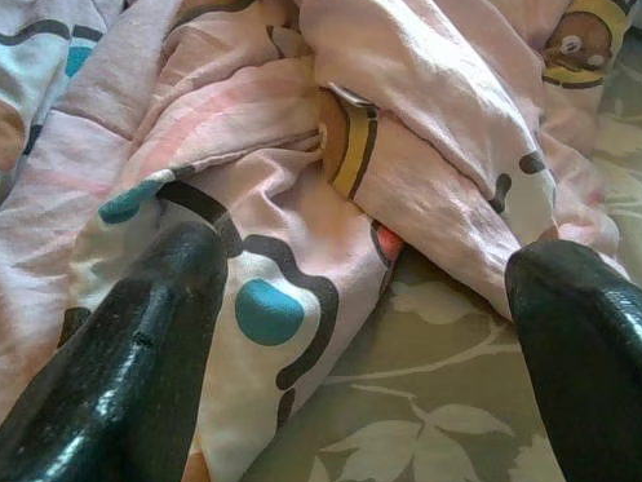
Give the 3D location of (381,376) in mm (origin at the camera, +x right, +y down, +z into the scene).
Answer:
(29, 65, 251)

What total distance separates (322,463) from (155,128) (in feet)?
0.580

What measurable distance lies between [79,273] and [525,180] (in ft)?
0.701

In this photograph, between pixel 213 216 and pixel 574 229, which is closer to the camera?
pixel 213 216

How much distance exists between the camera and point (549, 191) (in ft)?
0.884

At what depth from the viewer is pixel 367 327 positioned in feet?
0.842

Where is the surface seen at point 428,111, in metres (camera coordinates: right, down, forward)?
(0.051, -0.062, 0.246)

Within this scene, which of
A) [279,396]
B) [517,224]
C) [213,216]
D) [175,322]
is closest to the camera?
[175,322]

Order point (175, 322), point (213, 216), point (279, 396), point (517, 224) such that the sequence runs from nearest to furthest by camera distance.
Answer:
point (175, 322) → point (279, 396) → point (213, 216) → point (517, 224)

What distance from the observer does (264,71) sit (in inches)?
10.62

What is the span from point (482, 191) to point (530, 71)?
0.122 meters

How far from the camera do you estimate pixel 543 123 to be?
32.1cm

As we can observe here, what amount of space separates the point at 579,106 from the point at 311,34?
188 millimetres

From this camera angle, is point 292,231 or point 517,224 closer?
point 292,231

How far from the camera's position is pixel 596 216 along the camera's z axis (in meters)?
0.290

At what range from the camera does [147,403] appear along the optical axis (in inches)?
2.44

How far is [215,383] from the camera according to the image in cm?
20.4

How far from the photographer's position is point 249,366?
0.674 ft

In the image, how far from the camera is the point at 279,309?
0.207m

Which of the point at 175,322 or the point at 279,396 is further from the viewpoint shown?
the point at 279,396

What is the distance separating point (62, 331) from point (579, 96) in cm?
32.6

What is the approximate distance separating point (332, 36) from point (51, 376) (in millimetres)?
230

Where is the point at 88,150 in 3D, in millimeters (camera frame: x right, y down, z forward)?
(-117, -46, 260)
